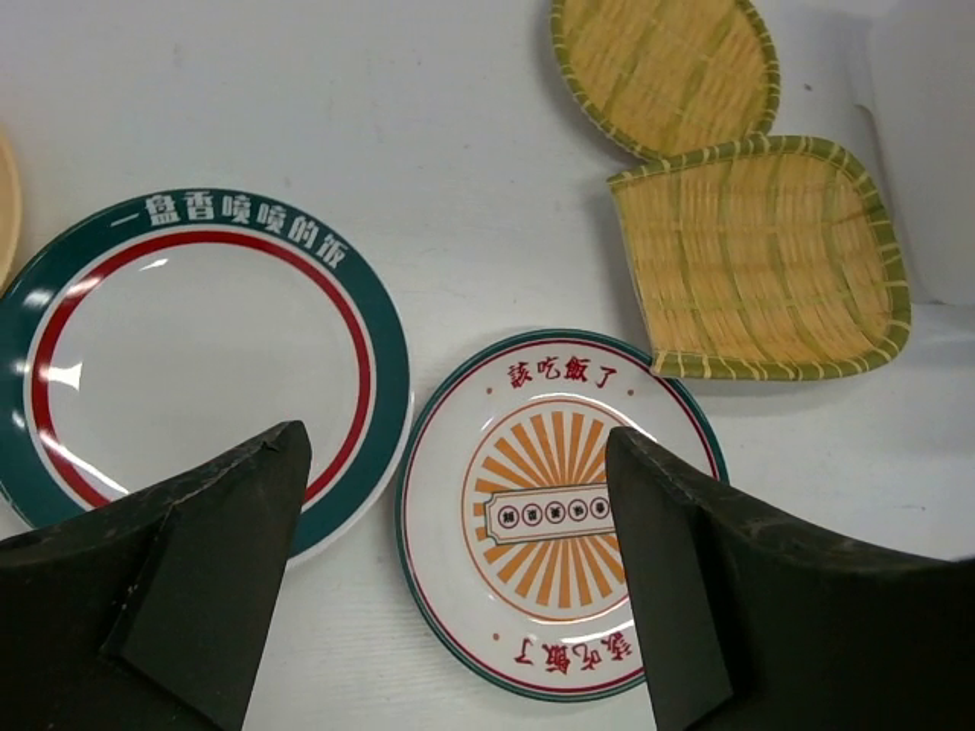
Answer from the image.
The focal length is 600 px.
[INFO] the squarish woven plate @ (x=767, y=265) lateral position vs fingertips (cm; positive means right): +20.5
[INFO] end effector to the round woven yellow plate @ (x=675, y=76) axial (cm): 34.7
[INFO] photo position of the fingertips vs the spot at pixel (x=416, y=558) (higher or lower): higher
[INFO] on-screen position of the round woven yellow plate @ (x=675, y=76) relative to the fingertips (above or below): above
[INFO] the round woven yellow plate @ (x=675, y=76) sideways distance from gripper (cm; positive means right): +14.4
